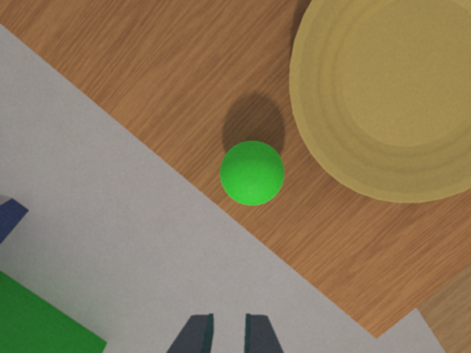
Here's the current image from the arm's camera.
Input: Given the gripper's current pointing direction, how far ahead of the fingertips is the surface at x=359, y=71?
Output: Roughly 218mm
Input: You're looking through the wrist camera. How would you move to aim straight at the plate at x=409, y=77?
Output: Right 146mm, up 77mm
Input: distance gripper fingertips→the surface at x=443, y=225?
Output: Roughly 314mm
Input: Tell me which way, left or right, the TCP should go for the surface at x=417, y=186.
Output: Right
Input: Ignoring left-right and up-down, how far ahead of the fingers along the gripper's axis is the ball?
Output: Roughly 169mm
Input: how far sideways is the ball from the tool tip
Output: Right 6mm
